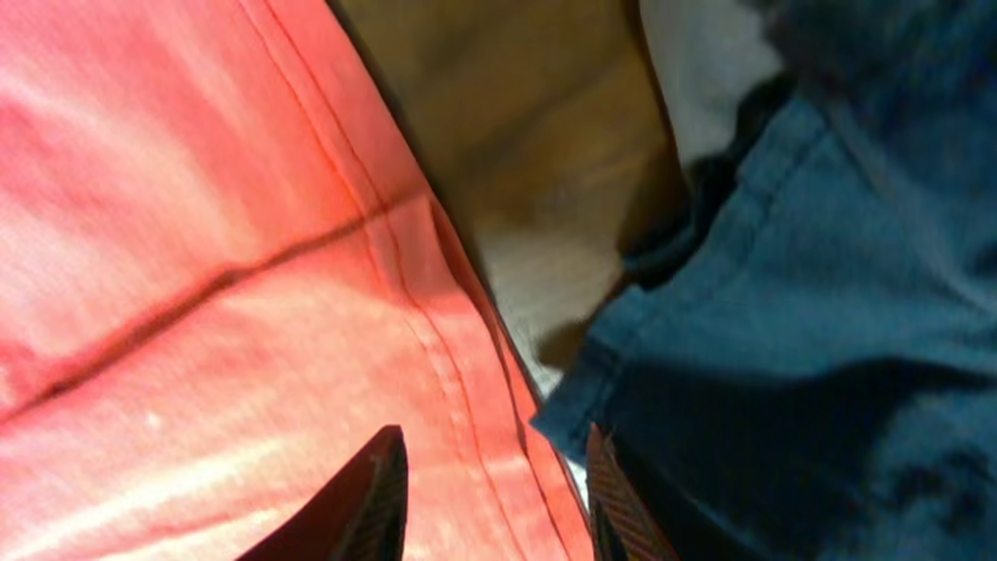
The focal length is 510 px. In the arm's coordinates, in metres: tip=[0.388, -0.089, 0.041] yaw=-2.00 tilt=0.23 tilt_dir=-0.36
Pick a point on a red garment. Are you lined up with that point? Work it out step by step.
Red garment: at (246, 312)
Spot straight below the gripper: (497, 364)
Offset right in the image ≈ -0.072 m
Offset up in the image ≈ 0.014 m
Image right, in the arm's axes = (cos(yaw), sin(yaw)) = (cos(-2.00), sin(-2.00)) = (-0.416, -0.909)
Image up, in the arm's axes = (-sin(yaw), cos(yaw)) = (0.909, -0.416)
Move = offset right * image right + offset up * image up = -0.072 * (-0.416, -0.909) + 0.014 * (0.909, -0.416) = (0.043, 0.060) m
Target = tip + move = (0.388, -0.089) + (0.043, 0.060) = (0.431, -0.029) m
Distance to move = sqrt(0.043^2 + 0.060^2) = 0.074 m
Lined up (within 0.02 m)? 0.074 >= 0.02, so no
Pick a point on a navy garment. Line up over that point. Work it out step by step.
Navy garment: at (784, 371)
Spot straight below the gripper: (497, 364)
Offset right in the image ≈ 0.077 m
Offset up in the image ≈ 0.002 m
Image right, in the arm's axes = (cos(yaw), sin(yaw)) = (cos(-2.00), sin(-2.00)) = (-0.416, -0.909)
Image up, in the arm's axes = (-sin(yaw), cos(yaw)) = (0.909, -0.416)
Move = offset right * image right + offset up * image up = 0.077 * (-0.416, -0.909) + 0.002 * (0.909, -0.416) = (-0.030, -0.071) m
Target = tip + move = (0.388, -0.089) + (-0.030, -0.071) = (0.358, -0.160) m
Distance to move = sqrt((-0.030)^2 + (-0.071)^2) = 0.077 m
Already lined up (within 0.02 m)? 0.077 >= 0.02, so no
